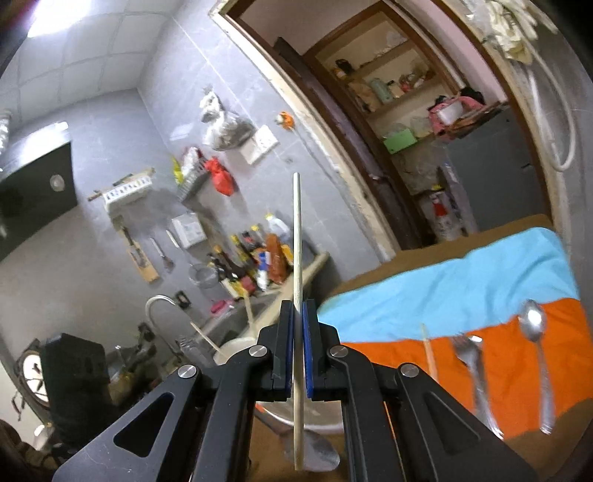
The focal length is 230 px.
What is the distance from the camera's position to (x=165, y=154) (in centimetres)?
108.6

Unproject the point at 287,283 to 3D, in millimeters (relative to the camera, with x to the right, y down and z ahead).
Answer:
(-24, 134, 852)

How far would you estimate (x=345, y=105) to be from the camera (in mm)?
1542

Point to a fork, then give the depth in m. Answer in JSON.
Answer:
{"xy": [473, 366], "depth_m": 0.166}

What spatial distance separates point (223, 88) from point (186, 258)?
31.67 inches

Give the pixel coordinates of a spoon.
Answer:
(533, 322)

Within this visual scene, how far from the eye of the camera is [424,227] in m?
1.77

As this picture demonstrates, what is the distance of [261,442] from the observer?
0.784ft

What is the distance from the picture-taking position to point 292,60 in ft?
3.71

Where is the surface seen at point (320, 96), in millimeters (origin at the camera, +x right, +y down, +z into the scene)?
(168, -960, 1209)

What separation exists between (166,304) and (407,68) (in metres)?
2.33

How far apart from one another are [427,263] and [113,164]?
4.453 ft

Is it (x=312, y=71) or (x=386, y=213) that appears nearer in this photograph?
(x=386, y=213)

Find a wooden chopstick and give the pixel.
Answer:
[297,245]

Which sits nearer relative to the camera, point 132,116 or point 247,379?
point 247,379

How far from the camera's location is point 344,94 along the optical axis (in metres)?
1.54

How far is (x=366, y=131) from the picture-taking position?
160.0cm

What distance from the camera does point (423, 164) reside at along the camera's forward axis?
5.163 feet

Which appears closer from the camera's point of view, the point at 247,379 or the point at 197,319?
the point at 247,379

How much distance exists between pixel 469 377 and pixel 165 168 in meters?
1.41
